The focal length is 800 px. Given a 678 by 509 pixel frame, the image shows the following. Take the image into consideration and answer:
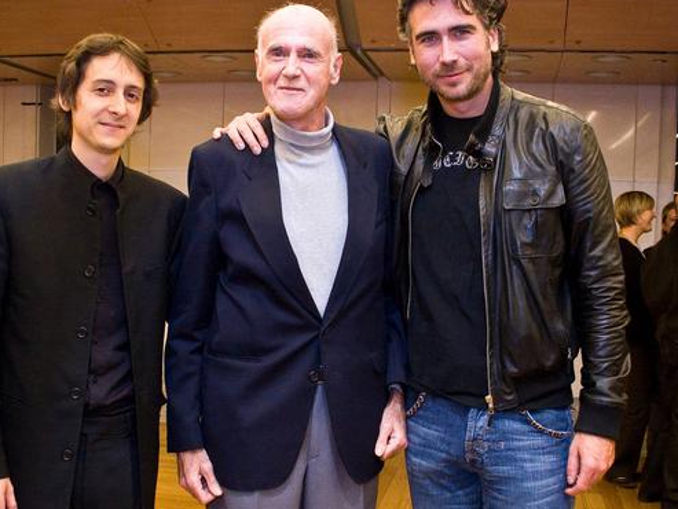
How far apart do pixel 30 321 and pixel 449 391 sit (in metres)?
1.00

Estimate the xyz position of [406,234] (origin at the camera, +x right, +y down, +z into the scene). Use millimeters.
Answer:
(168, -50, 2013)

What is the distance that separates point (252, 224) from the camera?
1868 mm

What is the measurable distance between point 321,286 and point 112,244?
538 mm

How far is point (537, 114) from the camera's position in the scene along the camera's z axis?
1.91 m

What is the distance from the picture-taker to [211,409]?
190cm

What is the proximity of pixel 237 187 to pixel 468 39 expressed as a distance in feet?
2.09

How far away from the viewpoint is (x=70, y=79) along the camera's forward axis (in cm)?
202

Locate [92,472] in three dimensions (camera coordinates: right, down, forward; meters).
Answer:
(-0.58, 0.52, 1.89)

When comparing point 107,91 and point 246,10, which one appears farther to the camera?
point 246,10

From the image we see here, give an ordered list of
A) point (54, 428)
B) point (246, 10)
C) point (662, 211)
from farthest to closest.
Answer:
point (662, 211) > point (246, 10) > point (54, 428)

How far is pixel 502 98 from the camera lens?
1.95 metres

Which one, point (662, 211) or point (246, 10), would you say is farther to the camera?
point (662, 211)

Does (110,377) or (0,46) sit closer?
(110,377)

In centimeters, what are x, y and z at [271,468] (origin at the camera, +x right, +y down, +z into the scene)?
(-16, 49, 185)

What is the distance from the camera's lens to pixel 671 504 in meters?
4.69

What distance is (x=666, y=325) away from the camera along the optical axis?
15.5ft

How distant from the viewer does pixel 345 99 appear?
7080 mm

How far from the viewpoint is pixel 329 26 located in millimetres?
1962

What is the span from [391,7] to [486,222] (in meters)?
3.56

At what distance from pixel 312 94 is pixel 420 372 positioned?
717 mm

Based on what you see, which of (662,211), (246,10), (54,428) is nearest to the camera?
(54,428)

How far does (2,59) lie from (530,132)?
5.62 m
